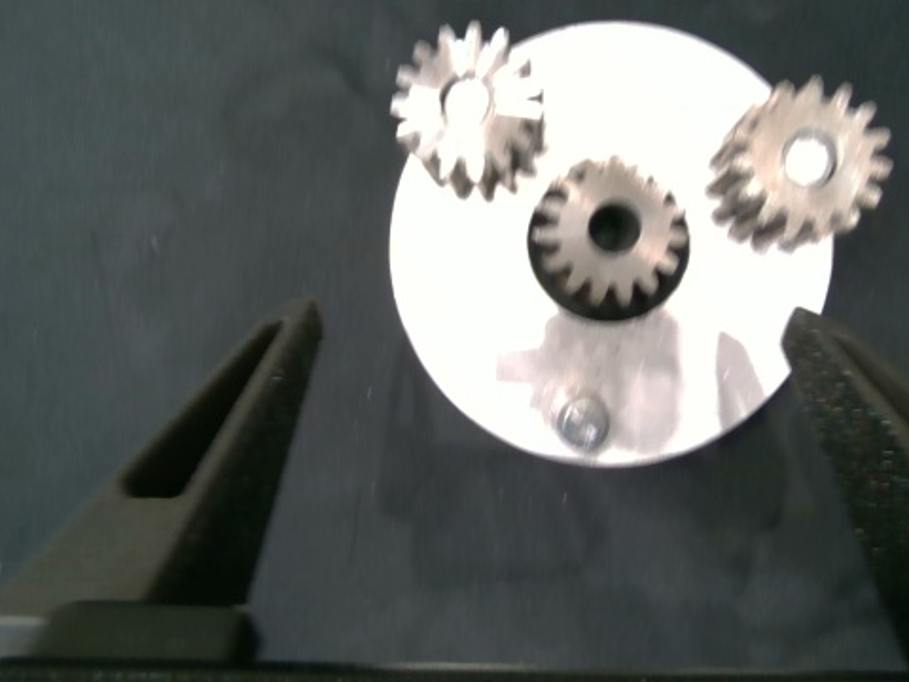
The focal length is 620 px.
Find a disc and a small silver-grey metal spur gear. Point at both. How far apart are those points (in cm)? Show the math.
Disc: at (673, 372), depth ≈ 19.1 cm
Small silver-grey metal spur gear: at (798, 163), depth ≈ 16.6 cm
Difference in the image plane ≈ 6.4 cm
Depth difference = 19.1 − 16.6 = 2.5 cm
Total distance = √(difference in the image plane² + depth difference²) = √(6.4² + 2.5²) = 6.9 cm
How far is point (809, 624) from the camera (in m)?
0.196
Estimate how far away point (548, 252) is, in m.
0.187
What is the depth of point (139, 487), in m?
0.079
